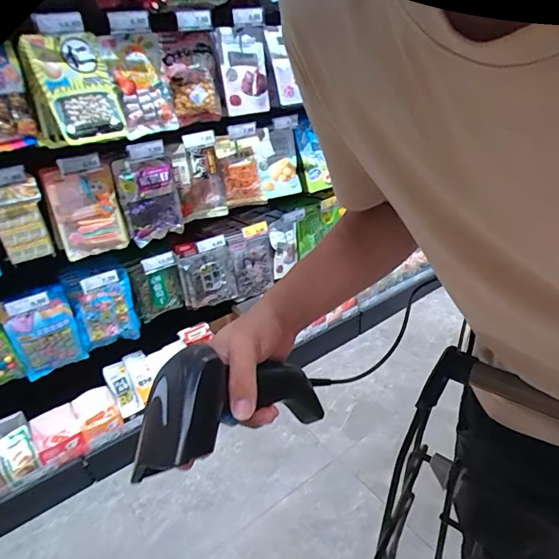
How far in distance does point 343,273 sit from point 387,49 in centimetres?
21.0

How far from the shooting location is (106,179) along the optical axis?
45.76 inches

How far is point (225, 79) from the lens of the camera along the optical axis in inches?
48.51

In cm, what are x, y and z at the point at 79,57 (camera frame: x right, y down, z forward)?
(-49.2, -54.5, 100.2)

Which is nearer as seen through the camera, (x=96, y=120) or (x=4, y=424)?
(x=96, y=120)

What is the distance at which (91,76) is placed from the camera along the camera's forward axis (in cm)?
101.8

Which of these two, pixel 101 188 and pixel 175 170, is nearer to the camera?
pixel 101 188

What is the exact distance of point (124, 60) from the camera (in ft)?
3.51

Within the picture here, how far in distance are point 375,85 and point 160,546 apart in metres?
1.34

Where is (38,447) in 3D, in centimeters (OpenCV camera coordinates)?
(-76.3, 53.4, 129.5)

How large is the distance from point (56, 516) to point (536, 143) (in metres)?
1.56

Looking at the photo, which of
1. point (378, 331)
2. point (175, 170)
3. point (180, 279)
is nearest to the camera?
point (175, 170)

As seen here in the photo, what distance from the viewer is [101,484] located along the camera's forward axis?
133.7 centimetres

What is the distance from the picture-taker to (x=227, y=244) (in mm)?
1394

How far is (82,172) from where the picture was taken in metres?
1.08

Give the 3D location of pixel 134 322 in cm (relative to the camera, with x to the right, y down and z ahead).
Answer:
(-49.7, 14.8, 140.0)

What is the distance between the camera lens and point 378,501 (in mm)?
1215

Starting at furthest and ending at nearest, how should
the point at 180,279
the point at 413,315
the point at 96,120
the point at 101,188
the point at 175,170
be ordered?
the point at 413,315, the point at 180,279, the point at 175,170, the point at 101,188, the point at 96,120

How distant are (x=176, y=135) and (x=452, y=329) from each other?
5.017 feet

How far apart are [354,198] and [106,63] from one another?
3.177 ft

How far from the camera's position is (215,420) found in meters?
0.28

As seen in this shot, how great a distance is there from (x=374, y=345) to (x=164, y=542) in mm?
1151

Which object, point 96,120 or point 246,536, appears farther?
point 246,536
